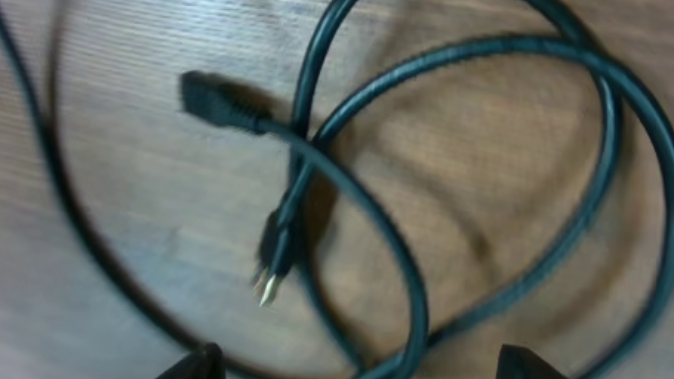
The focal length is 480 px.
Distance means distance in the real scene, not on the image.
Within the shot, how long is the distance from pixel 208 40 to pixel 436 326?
12.8 cm

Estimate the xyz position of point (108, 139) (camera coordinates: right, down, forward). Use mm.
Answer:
(-90, -20, 197)

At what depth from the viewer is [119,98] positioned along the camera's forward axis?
19.0 centimetres

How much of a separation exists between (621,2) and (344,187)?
96 millimetres

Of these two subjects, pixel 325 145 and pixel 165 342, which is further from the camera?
pixel 165 342

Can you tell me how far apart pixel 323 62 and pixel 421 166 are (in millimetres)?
47

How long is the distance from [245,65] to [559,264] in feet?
0.403

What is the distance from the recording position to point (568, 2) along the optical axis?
0.130 meters

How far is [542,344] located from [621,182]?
0.192 ft

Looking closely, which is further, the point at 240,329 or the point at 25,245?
the point at 25,245

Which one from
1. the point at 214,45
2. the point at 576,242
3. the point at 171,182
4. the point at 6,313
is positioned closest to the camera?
the point at 576,242

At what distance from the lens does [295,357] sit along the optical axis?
190mm

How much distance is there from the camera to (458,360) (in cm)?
16.6

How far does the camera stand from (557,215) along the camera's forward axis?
143 millimetres

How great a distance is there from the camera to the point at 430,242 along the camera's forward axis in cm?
16.0

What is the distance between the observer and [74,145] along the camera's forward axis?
20.4cm

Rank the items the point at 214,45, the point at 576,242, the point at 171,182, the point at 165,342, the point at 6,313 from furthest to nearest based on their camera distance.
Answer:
the point at 6,313, the point at 165,342, the point at 171,182, the point at 214,45, the point at 576,242

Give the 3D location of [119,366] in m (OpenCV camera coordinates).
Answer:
(-0.099, 0.081, 0.225)

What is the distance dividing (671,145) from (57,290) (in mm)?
250

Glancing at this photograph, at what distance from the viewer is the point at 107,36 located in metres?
0.186

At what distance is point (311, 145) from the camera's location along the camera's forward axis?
0.159m

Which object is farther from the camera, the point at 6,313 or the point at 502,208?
the point at 6,313

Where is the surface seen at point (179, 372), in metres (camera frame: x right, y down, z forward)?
(-0.025, 0.029, 0.078)
